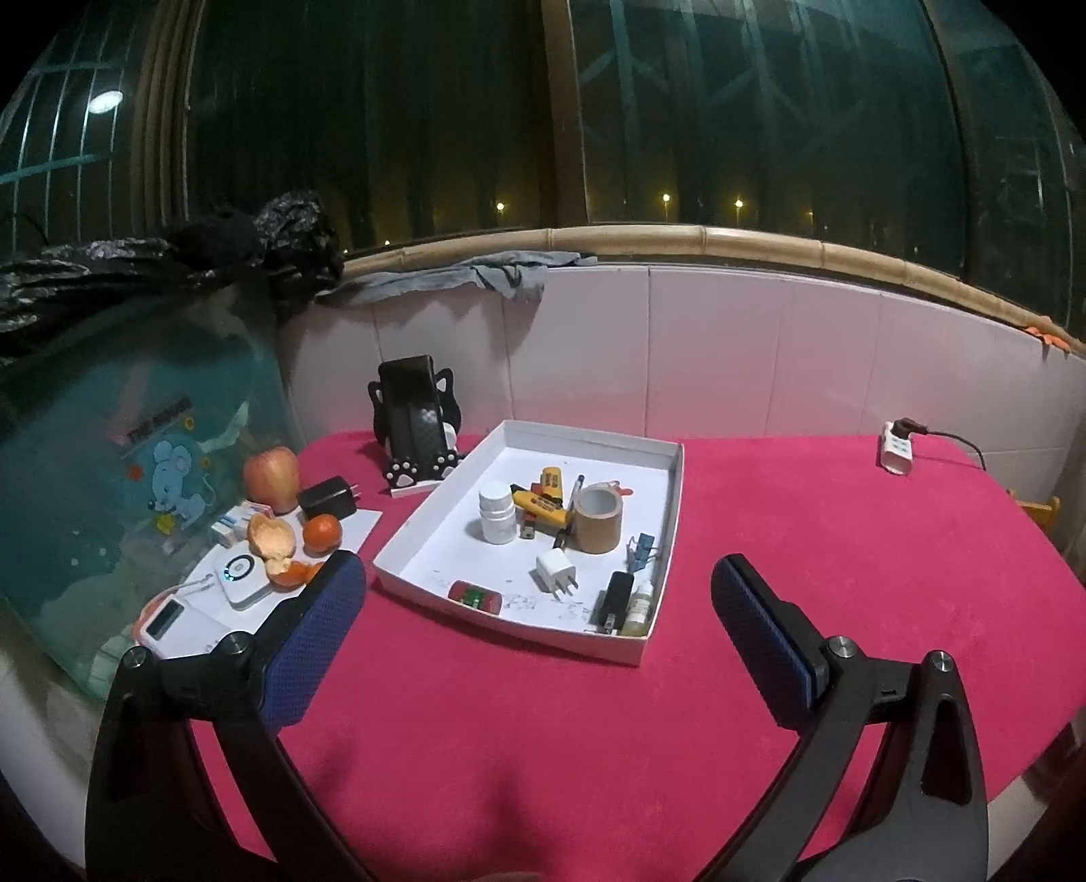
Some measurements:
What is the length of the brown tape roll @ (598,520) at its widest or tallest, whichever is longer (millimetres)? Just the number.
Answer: 71
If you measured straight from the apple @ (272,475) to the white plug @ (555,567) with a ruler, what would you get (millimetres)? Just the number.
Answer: 356
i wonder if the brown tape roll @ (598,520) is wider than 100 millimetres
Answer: no
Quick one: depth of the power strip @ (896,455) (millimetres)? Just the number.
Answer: 446
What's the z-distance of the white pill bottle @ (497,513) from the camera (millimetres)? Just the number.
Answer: 401
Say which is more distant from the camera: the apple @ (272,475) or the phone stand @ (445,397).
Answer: phone stand
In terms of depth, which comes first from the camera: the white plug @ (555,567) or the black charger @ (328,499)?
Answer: white plug
